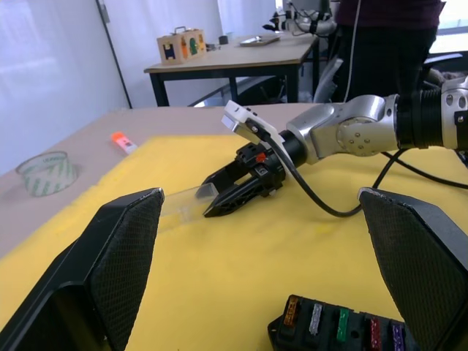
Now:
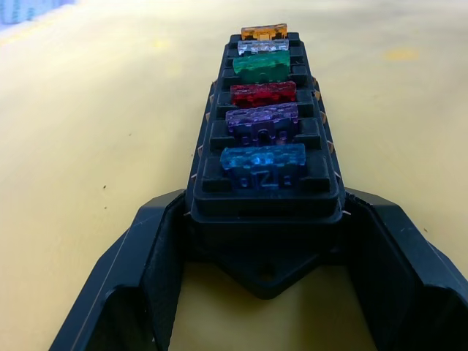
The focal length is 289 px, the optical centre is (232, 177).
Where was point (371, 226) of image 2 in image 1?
on the gripper
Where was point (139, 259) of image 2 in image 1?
on the gripper
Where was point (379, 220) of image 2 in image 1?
on the gripper
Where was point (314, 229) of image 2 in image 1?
out of view
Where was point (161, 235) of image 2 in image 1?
on the gripper
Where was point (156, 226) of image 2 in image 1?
on the gripper
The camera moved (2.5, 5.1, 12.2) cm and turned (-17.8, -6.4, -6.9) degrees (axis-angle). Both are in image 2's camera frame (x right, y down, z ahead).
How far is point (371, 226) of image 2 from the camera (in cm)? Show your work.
Same point in image 1: it moves with the camera, so can't triangulate
Estimated depth ≈ 7.1 cm
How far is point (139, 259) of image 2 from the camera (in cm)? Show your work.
Same point in image 1: it moves with the camera, so can't triangulate
Estimated depth ≈ 6.1 cm
